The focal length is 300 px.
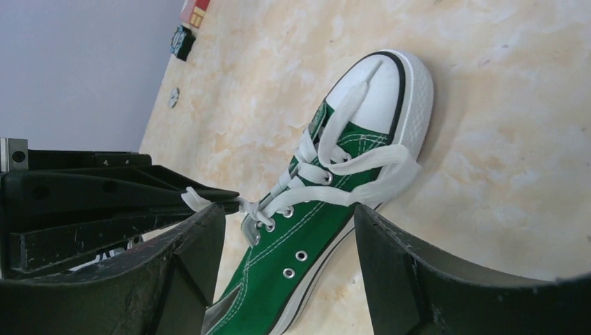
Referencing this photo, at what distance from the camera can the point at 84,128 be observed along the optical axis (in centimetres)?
64.1

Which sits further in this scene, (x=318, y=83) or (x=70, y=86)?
(x=70, y=86)

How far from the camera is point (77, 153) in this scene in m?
0.200

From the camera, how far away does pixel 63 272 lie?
0.544 ft

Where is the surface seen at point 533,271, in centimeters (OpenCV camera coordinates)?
(12.4, 5.3, 15.5)

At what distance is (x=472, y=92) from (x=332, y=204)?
11.6cm

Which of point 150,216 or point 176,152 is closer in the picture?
point 150,216

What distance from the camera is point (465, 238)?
0.181 metres

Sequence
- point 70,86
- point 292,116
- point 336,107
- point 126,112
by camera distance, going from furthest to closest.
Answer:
point 126,112 > point 70,86 > point 292,116 > point 336,107

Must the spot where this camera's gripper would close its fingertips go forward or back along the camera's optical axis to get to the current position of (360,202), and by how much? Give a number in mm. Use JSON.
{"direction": "forward", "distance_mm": 55}

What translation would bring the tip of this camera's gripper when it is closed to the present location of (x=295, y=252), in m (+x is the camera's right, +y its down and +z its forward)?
(0.004, 0.039, 0.067)

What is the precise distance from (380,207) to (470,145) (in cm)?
7.3

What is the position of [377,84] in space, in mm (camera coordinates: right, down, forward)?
(53, -56, 196)

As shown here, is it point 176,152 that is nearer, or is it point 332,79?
point 332,79

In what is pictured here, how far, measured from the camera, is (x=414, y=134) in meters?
0.192

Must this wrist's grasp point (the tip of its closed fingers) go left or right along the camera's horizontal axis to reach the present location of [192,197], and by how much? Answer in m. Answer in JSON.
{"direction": "left", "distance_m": 0.062}

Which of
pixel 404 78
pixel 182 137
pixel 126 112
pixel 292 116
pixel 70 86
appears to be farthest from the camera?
pixel 126 112

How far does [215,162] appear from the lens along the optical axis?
412 mm

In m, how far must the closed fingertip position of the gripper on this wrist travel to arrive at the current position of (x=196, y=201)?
0.075

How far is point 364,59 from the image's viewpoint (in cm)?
21.3

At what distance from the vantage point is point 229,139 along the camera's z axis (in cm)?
39.6

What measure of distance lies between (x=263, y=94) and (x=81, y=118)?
496 mm

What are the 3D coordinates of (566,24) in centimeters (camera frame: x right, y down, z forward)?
(15.0, -8.0, 16.5)

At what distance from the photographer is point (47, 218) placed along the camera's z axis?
161 millimetres

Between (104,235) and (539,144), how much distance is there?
253mm

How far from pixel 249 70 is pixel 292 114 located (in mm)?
120

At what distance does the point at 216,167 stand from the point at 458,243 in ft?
1.013
